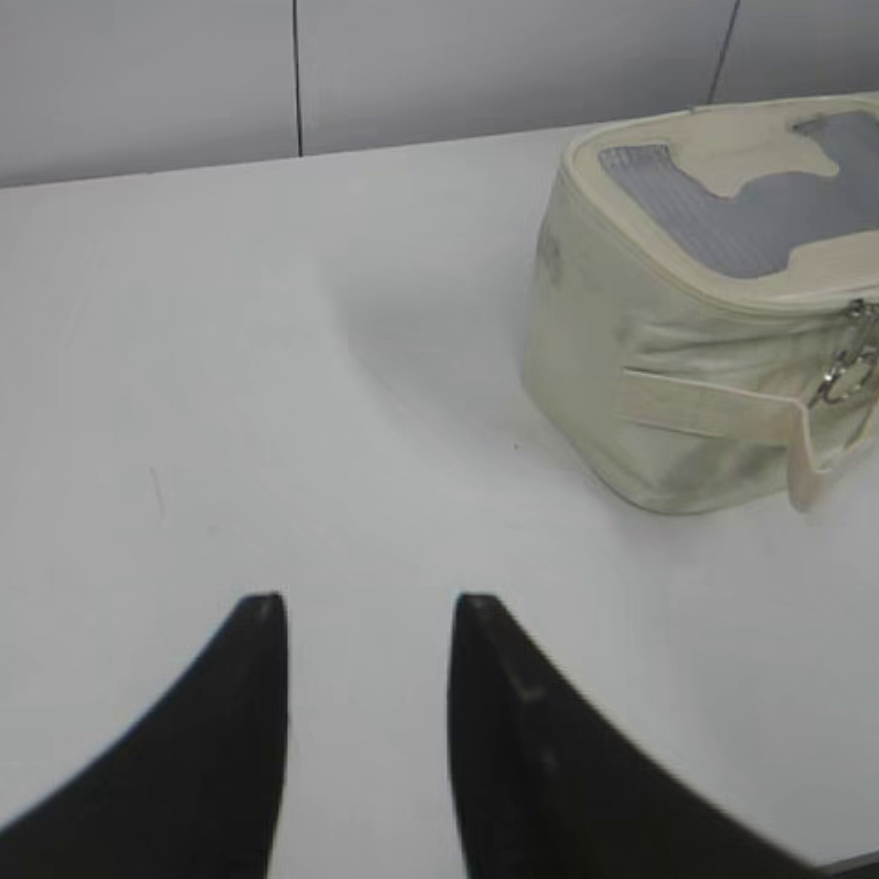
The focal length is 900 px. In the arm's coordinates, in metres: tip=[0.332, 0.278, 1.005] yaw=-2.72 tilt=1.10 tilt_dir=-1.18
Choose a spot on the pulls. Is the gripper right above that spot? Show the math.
Pulls: pixel (857, 358)
Spot straight below the gripper: below the image
Error right in the image ≈ 0.218 m
Error up in the image ≈ 0.220 m
Image right, in the arm's axes = (cos(yaw), sin(yaw)) = (cos(-2.72), sin(-2.72)) = (-0.912, -0.409)
Image up, in the arm's axes = (-sin(yaw), cos(yaw)) = (0.409, -0.912)
Move = error right · image right + error up · image up = 0.218 · (-0.912, -0.409) + 0.220 · (0.409, -0.912) = (-0.109, -0.290) m
Target = tip + move = (0.332, 0.278) + (-0.109, -0.290) = (0.223, -0.012) m
Distance to move = √((-0.109)² + (-0.290)²) = 0.310 m
Lined up (within 0.02 m)? 0.310 ≥ 0.02, so no
